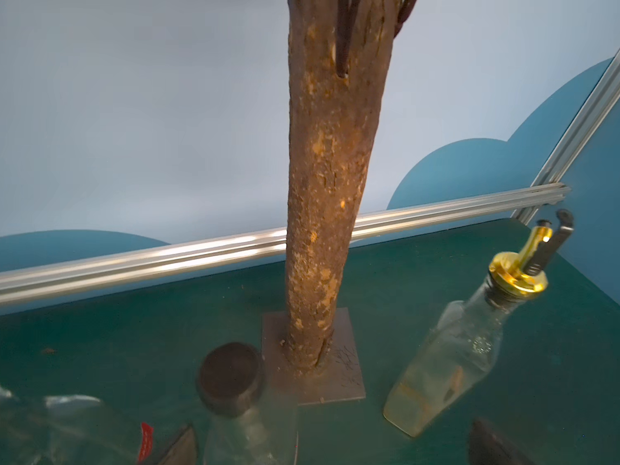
What's the depth of the tree trunk in this frame in centimeters? No need to be exact. -> ~14 centimetres
Determine if the end effector, advanced 9 centimetres along its pointing direction, would still be short of the grey metal plate at pixel (332, 383). (Y/N) -> Y
Does the ray from the fingers go within 3 centimetres of the dark cap? (Y/N) -> N
How far should the end effector advance along its axis to be level with the dark cap in centimeters? No need to be exact. -> ~2 centimetres
how far left right up down to get on the tree trunk
Answer in centimeters. No need to be exact. -> 0 centimetres to the right and 9 centimetres up
